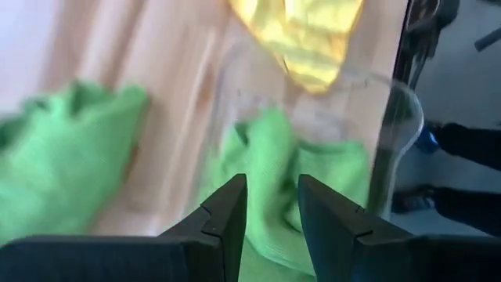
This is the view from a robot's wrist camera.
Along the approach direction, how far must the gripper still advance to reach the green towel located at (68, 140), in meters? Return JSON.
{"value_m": 0.127}
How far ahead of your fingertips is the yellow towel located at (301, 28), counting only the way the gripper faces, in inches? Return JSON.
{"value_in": 9.4}
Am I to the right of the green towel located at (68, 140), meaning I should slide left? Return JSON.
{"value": true}
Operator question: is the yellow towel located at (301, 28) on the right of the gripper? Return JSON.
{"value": true}
